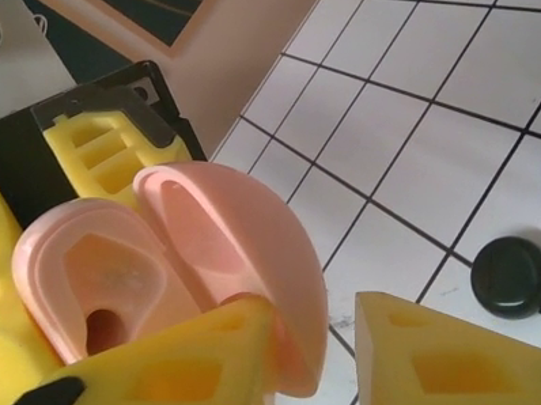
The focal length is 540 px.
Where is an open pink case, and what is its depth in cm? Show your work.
Pixel: (102, 282)
Edges: (18, 244), (326, 290)
Size in pixels = √((326 − 18)² + (290 − 244)²) = 311 px
True size ≈ 5.1 cm
Distance = focal length × true size ÷ size in pixels = 540 × 5.1 ÷ 311 = 8.9 cm
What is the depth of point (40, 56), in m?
0.168
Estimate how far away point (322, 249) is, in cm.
46.8
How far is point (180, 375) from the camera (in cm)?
7.1
